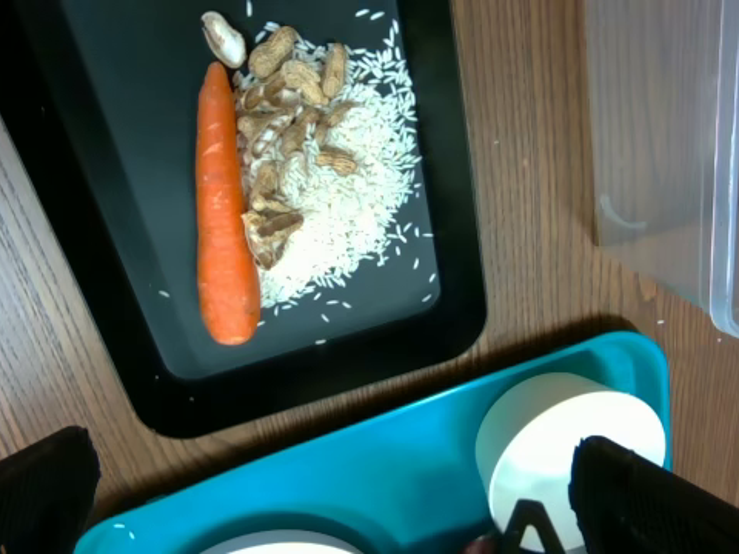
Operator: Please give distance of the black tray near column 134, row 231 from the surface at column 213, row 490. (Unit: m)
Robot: approx 0.174 metres
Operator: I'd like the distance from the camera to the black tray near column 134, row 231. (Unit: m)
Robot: Roughly 0.246 metres.
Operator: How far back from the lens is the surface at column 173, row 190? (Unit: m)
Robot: It's 0.245 metres away.
